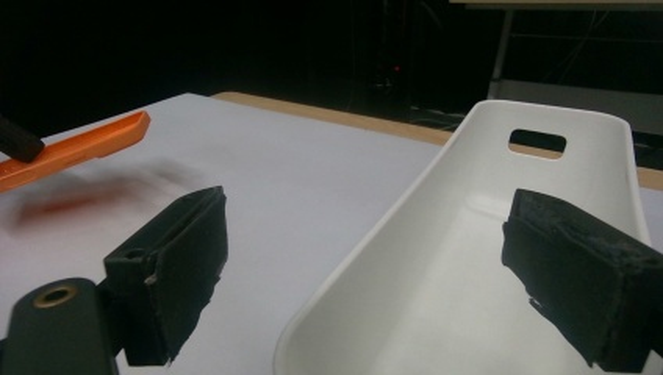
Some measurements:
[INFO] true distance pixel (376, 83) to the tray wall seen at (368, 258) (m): 1.761
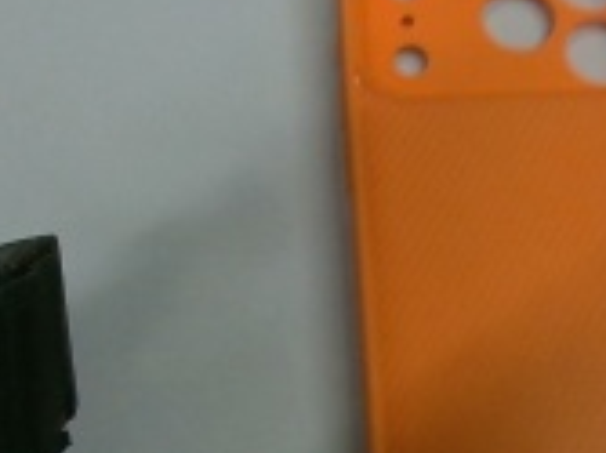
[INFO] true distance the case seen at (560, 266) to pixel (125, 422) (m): 0.090
